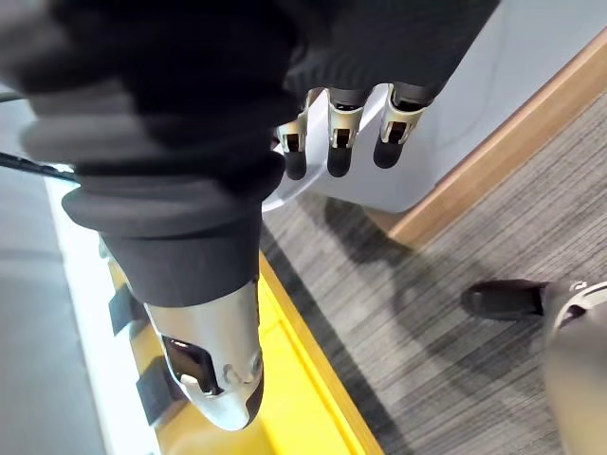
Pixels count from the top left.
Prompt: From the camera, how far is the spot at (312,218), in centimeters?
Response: 76.0 centimeters

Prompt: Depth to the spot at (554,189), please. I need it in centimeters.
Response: 50.8 centimeters

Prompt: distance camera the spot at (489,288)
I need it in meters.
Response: 0.520 meters

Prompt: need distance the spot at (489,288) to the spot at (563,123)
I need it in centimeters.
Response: 30.6 centimeters

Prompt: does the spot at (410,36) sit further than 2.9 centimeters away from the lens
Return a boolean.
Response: True

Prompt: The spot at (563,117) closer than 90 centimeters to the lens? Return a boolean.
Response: True

